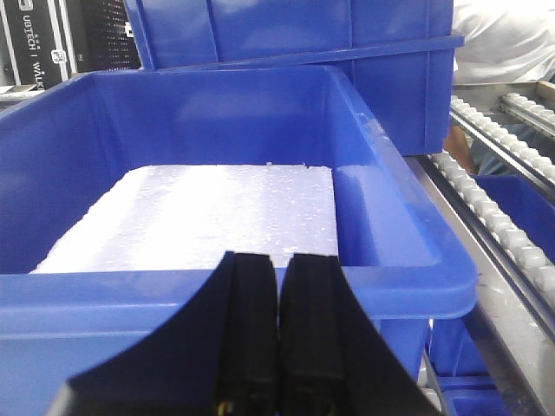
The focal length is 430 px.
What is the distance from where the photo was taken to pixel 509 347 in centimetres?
30.8

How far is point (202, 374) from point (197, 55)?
58.0 centimetres

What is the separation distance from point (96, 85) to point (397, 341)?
0.52 m

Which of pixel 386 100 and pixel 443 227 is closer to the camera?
pixel 443 227

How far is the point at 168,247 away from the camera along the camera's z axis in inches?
14.01

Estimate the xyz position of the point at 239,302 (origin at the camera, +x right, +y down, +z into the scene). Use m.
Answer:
(-0.006, 0.025, 0.094)

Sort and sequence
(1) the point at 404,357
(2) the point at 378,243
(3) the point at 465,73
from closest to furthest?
1. (1) the point at 404,357
2. (2) the point at 378,243
3. (3) the point at 465,73

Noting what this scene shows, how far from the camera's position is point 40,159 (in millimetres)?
428

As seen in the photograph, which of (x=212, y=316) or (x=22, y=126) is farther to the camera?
(x=22, y=126)

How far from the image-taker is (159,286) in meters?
0.16

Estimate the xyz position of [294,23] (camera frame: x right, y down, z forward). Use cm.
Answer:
(3.5, -22.3, 57.8)

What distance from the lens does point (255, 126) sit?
1.979 ft

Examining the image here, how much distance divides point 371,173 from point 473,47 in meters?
1.09

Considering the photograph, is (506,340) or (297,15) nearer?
(506,340)

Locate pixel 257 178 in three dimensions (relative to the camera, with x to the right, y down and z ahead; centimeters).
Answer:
(-1.3, -1.1, 47.6)

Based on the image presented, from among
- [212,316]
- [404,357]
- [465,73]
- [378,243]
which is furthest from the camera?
[465,73]

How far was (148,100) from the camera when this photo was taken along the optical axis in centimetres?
59.2

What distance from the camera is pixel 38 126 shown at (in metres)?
0.43

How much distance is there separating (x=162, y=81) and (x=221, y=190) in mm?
217

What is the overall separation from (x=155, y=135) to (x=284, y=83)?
0.20m

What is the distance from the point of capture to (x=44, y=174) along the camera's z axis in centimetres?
43.3

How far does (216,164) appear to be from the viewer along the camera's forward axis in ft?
2.06
